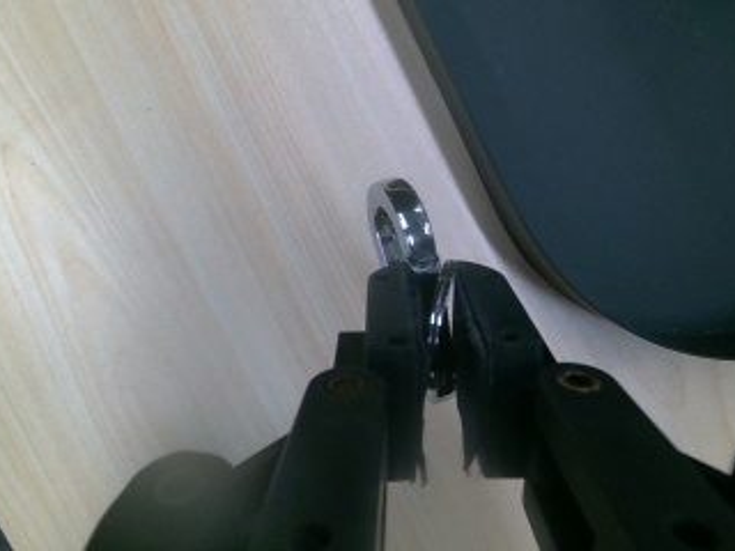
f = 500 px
Could you figure out which of pixel (113, 79) and pixel (522, 386) is farther away?
pixel (113, 79)
i need the depth for pixel (534, 118)
approximately 16.5 cm
What depth does the camera see pixel (474, 67) at?
approximately 16.4 cm
From the camera, how far is pixel (612, 35)?
approximately 16.1 cm
If I'm looking through this camera, how far away is pixel (336, 53)?
approximately 16.6 cm
Give me the range from the camera to pixel (315, 258).
approximately 17.3 cm
